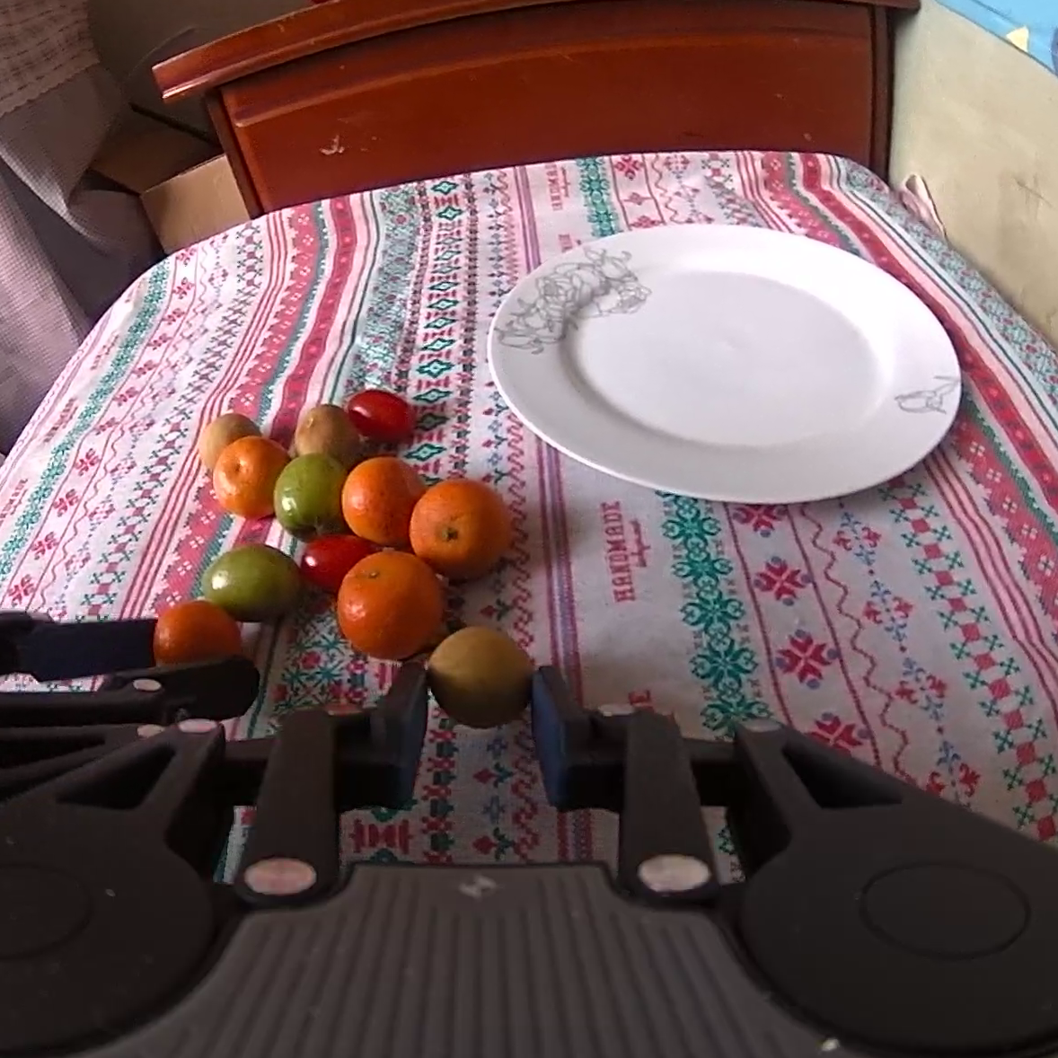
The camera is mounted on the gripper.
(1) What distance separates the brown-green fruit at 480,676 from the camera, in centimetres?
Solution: 13.8 centimetres.
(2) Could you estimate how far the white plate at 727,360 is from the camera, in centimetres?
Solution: 26.1 centimetres.
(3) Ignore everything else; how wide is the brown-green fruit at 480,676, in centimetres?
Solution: 2.3 centimetres.
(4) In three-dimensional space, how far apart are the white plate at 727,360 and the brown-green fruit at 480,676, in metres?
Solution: 0.190 metres.
